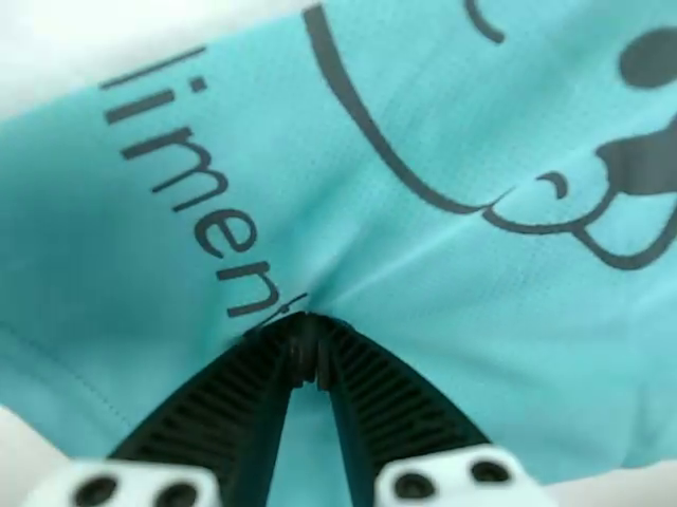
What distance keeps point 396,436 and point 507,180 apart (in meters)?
0.065

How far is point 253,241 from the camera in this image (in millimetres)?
119

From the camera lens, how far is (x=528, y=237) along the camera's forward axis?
122mm

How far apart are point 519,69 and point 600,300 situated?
68 mm

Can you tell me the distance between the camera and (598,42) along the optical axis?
10.0 cm

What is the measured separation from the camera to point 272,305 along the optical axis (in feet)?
0.424

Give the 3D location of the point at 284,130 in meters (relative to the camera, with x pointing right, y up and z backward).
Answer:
(-0.012, 0.027, -0.107)

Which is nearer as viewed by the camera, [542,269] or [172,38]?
[172,38]

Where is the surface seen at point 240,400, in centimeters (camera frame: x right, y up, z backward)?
(-1.9, -2.9, -9.4)

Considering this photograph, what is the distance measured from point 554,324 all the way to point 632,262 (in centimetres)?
2.6

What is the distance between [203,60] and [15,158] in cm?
4.8

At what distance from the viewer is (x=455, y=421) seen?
89 mm

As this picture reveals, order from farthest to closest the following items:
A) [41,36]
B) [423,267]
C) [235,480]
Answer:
1. [423,267]
2. [41,36]
3. [235,480]

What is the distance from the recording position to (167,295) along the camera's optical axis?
12.6 centimetres

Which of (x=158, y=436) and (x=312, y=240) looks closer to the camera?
(x=158, y=436)

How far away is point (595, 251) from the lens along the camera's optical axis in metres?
0.124

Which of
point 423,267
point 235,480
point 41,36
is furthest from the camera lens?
point 423,267

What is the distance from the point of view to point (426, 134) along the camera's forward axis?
108 millimetres

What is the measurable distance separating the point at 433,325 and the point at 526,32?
0.250ft

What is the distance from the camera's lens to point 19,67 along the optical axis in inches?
3.99

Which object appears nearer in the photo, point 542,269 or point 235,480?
point 235,480

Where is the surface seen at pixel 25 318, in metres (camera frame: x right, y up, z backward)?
(-0.083, -0.017, -0.127)

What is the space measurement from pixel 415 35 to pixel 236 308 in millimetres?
80
